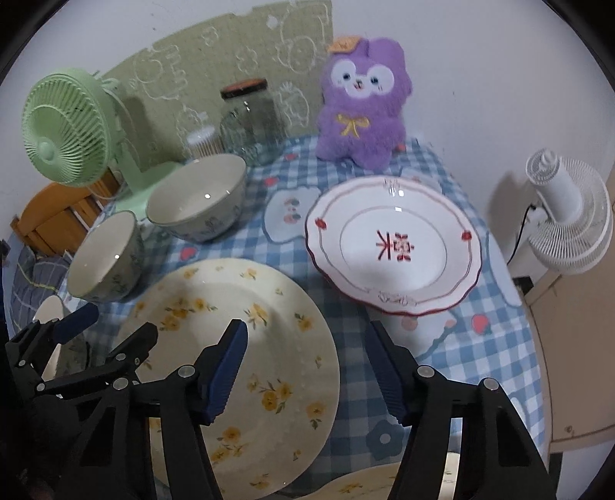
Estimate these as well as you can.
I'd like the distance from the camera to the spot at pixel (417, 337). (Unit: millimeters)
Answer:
177 mm.
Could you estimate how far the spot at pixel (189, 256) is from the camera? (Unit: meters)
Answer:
0.260 m.
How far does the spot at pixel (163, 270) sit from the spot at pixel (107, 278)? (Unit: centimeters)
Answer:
8.3 cm.
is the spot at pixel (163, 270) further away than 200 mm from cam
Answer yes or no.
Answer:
Yes.
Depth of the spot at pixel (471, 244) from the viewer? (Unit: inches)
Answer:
7.5 in.
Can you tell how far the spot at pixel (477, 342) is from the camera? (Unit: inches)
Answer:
6.4 in.
